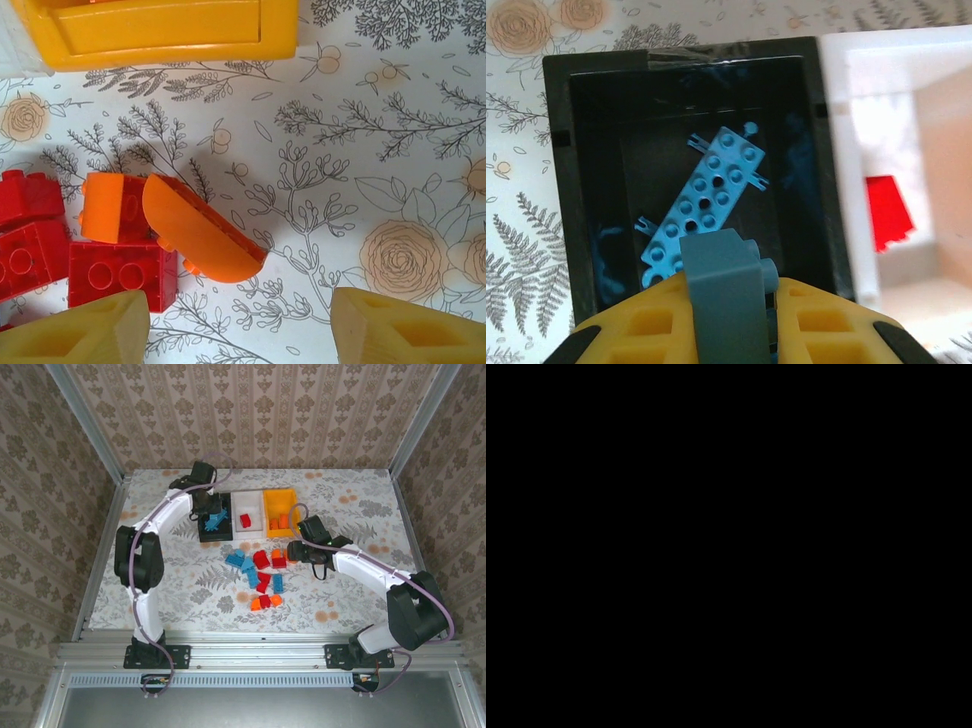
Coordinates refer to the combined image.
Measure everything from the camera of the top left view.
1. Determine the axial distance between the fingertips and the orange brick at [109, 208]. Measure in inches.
Around 2.4 in
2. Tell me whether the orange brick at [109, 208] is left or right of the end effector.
Left
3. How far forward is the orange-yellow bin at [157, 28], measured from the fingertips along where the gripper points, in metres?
Around 0.091 m
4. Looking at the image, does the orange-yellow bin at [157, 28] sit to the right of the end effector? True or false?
False
